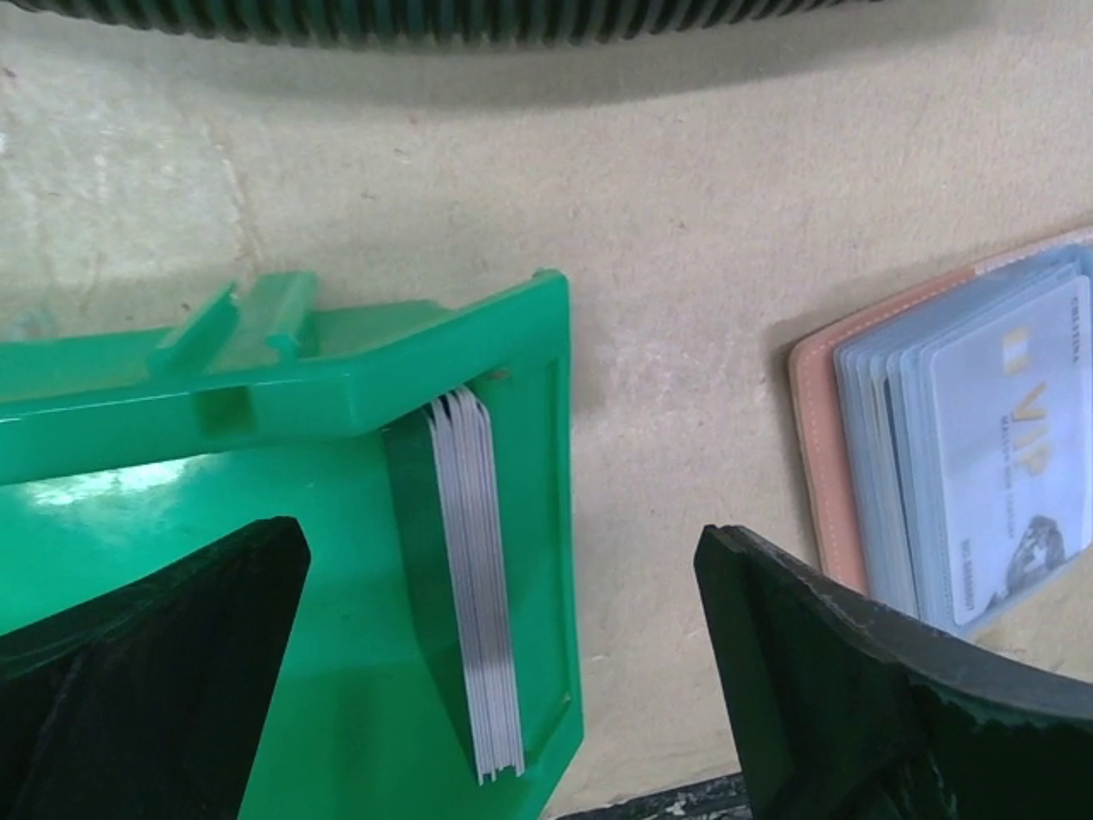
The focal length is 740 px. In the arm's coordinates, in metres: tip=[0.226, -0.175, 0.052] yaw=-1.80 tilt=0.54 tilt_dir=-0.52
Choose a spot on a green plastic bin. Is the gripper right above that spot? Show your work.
Green plastic bin: pixel (31, 468)
Spot straight below the gripper: (499, 536)
Gap right in the picture ≈ -0.068 m
Gap up in the picture ≈ 0.030 m
Picture right, in the arm's axes = (cos(yaw), sin(yaw)) = (cos(-1.80), sin(-1.80)) = (-0.227, -0.974)
Picture up, in the arm's axes = (-sin(yaw), cos(yaw)) = (0.974, -0.227)
Move = gap right × picture right + gap up × picture up = -0.068 × (-0.227, -0.974) + 0.030 × (0.974, -0.227) = (0.045, 0.059) m
Target = tip + move = (0.226, -0.175) + (0.045, 0.059) = (0.271, -0.116) m
Length of the move = √(0.045² + 0.059²) = 0.074 m
Lined up (within 0.02 m)? 0.074 ≥ 0.02, so no
